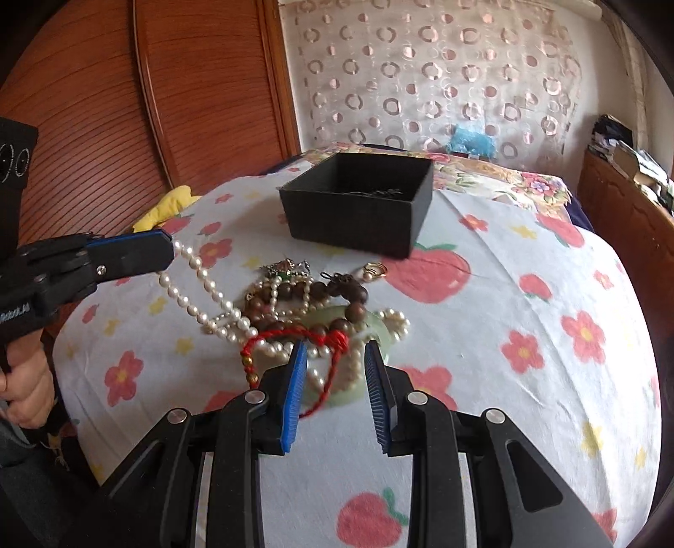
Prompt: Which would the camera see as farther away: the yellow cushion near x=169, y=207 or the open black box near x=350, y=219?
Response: It's the yellow cushion.

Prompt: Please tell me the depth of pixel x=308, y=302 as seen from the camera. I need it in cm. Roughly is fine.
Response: Somewhere near 19 centimetres.

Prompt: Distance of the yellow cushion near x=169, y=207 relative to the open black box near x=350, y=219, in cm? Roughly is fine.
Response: Roughly 59 centimetres.

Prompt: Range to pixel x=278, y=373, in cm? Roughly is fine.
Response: Approximately 9 centimetres.

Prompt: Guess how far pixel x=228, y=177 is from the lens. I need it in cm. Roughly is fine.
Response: It's 101 centimetres away.

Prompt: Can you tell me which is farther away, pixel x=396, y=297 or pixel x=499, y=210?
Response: Pixel x=499, y=210 is the farther one.

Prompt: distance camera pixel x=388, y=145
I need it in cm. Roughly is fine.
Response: 190 centimetres from the camera.

